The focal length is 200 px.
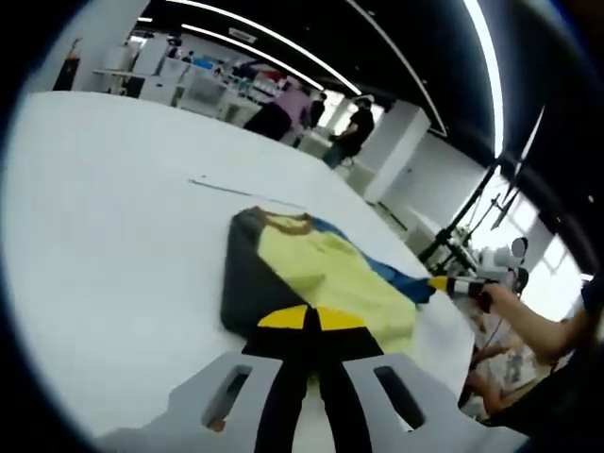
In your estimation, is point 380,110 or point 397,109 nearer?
point 397,109

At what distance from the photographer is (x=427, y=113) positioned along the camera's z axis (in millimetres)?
3667

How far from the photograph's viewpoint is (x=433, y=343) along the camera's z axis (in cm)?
30.1

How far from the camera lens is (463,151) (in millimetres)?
3633

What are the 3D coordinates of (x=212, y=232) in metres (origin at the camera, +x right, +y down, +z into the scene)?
(-0.135, 0.015, 0.255)

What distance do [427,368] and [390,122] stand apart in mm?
4947

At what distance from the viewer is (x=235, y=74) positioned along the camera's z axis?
420.5 centimetres

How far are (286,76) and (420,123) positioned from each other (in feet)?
12.800

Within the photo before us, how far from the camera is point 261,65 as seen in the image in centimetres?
434.0

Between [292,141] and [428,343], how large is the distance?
2.473 m

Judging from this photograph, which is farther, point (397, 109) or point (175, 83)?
point (397, 109)

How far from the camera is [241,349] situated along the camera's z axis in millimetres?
153

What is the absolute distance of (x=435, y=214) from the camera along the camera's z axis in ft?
13.347

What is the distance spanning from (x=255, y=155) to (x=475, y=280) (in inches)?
27.26

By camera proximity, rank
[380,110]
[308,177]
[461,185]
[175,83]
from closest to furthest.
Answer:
[308,177] < [175,83] < [461,185] < [380,110]

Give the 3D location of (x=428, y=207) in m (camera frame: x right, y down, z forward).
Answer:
(2.858, -0.355, 4.213)

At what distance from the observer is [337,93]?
5.525m

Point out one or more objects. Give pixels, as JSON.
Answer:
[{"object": "garment", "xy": [311, 274]}, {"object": "white table", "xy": [104, 208]}]
